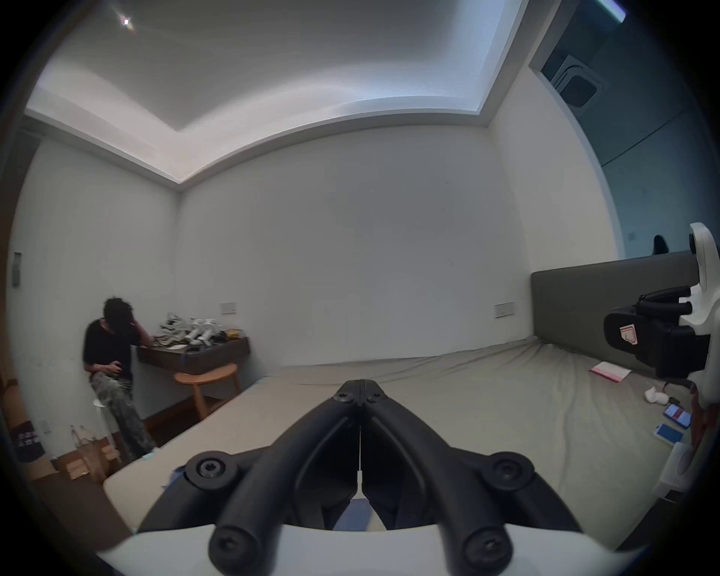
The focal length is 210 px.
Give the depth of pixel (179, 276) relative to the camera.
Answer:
~1.70 metres
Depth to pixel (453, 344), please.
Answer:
~1.38 metres
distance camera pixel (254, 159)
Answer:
~1.59 metres
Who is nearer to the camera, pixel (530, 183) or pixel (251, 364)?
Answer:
pixel (530, 183)
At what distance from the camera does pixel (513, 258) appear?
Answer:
~1.34 metres
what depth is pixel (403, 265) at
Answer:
~1.43 metres
